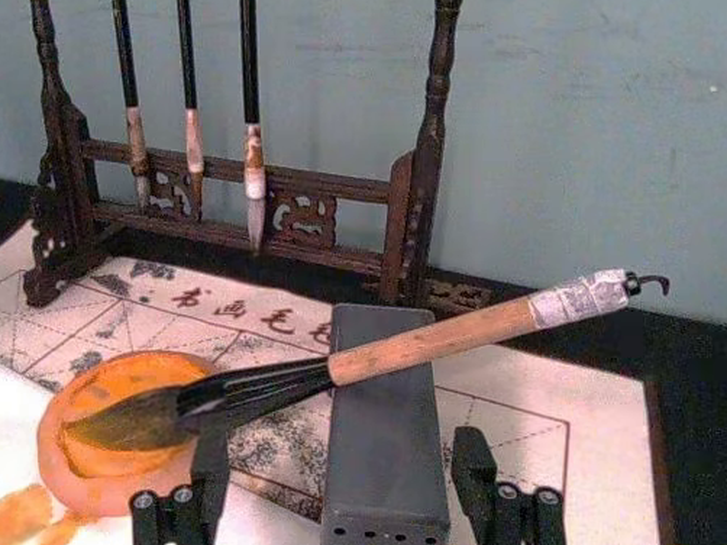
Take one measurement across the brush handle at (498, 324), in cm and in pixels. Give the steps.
Real size ≈ 11.2 cm
Edge pixels: (330, 376), (627, 285)
Size in pixels = √((627 - 330)² + (376 - 285)²) = 311 px
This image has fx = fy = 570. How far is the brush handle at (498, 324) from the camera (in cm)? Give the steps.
Depth = focal length × real size / size in pixels = 570 × 11.2 / 311 = 20.5 cm
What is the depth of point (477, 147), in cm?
40.9
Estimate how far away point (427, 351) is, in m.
0.217
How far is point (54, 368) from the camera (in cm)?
34.6
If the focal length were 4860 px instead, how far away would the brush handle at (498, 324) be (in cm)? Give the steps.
Depth = focal length × real size / size in pixels = 4860 × 11.2 / 311 = 175.0 cm
